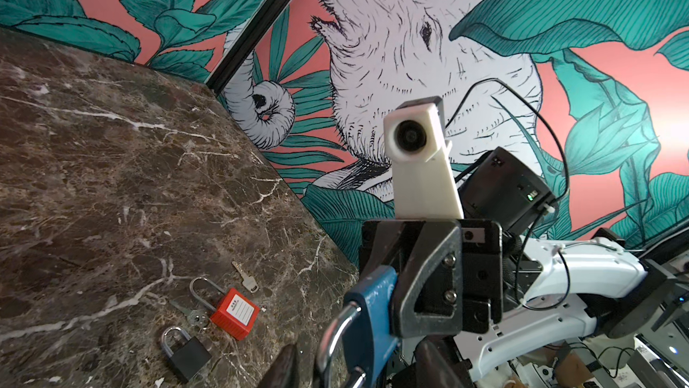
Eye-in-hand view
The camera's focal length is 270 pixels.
Prompt: Which statement about distance from the camera is true: the key @ (249, 283) is nearer or the black padlock @ (190, 356) is nearer?
Response: the black padlock is nearer

Prompt: To move the red padlock @ (236, 313) toward the frame edge it is already nearest, should the wrist yaw left or right?
Response: right

Prompt: To make 'the black padlock @ (190, 356) is ___ the camera than the key @ (249, 283)' false, which would you put in the blank, closer to or farther from?
Response: farther from

